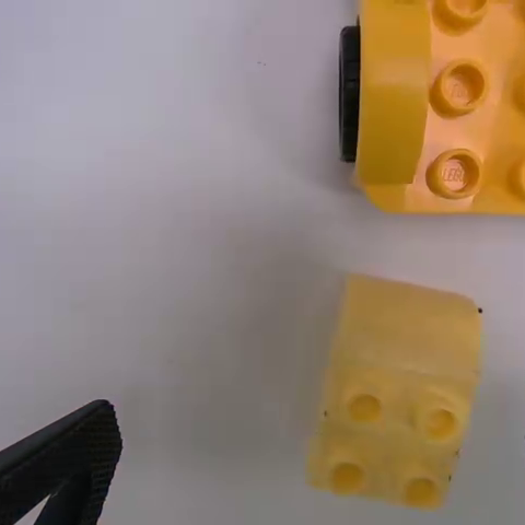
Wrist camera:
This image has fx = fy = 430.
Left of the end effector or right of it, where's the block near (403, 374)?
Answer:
That's right.
